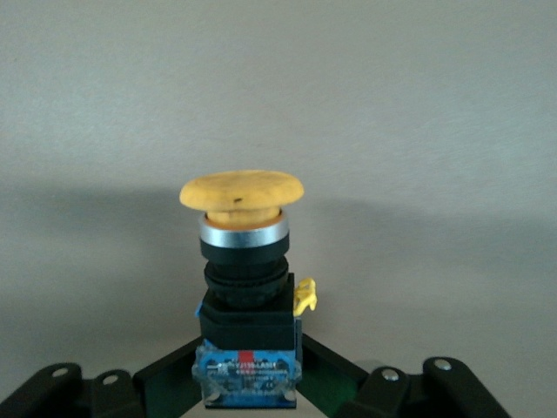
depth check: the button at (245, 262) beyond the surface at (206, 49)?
No
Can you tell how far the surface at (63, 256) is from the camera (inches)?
8.7 inches
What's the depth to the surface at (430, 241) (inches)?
8.4 inches
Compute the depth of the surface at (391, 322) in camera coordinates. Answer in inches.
8.7 inches
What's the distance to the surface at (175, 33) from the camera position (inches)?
8.0 inches
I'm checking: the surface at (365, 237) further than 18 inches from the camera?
No
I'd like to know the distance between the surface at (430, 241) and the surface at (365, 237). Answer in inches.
1.6 inches
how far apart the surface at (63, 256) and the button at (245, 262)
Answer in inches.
6.9 inches
